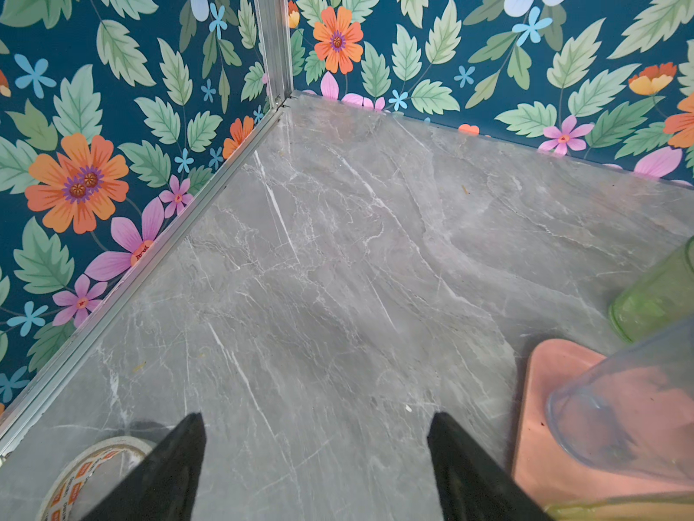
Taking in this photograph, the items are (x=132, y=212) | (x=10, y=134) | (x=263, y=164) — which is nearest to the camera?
(x=10, y=134)

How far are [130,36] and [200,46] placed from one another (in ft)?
0.344

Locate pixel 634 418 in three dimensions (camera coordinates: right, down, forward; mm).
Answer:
(162, 84, 182)

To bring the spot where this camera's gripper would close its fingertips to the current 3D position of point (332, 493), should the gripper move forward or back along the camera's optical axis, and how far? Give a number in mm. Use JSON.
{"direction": "forward", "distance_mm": 134}

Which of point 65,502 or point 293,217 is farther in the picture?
point 293,217

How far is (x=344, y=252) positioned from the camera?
34.8cm

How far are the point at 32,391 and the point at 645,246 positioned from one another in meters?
0.681

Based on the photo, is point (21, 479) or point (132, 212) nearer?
point (21, 479)

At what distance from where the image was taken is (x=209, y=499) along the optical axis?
0.077 meters

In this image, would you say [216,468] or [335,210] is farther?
[335,210]

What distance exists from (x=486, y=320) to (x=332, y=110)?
1.285 feet

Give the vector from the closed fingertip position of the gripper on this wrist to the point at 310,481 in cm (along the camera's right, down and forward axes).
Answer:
(-2.0, 11.3, 13.6)

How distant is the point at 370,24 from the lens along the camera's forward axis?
45.0cm

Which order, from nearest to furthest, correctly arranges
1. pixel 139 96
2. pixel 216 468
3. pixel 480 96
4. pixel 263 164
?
pixel 216 468 → pixel 139 96 → pixel 263 164 → pixel 480 96

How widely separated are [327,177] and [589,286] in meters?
0.331

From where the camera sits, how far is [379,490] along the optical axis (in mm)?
231

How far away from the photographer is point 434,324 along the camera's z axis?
308mm

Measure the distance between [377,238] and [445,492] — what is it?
290 mm

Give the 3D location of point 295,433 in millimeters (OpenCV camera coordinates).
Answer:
(-46, 139, 245)

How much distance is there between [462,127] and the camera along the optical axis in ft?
1.682

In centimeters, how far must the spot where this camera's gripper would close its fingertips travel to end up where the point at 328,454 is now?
17.7

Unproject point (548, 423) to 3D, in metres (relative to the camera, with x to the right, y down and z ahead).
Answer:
(0.166, 0.127, 0.260)

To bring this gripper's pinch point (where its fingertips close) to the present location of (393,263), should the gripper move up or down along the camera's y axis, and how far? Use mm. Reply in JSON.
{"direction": "up", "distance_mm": 48}

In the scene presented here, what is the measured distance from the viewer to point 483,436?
25.8 cm

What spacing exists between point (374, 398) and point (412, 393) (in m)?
0.036

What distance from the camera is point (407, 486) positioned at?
234 millimetres

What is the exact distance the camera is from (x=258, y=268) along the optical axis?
0.327 metres
